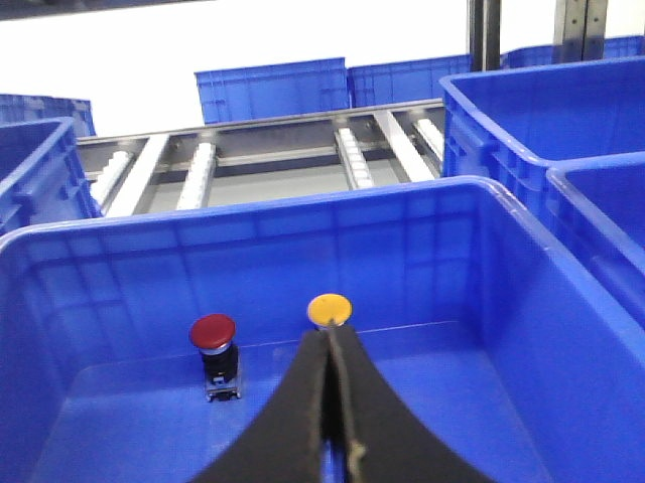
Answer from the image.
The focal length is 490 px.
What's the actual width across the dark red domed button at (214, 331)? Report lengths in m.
roughly 0.038 m
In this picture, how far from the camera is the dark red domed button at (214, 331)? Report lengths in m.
roughly 0.424 m
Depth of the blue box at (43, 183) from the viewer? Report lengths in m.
roughly 0.584 m
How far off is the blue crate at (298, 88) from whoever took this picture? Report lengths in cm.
roughly 144.8 cm
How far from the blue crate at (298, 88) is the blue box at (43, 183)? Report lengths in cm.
roughly 97.2 cm
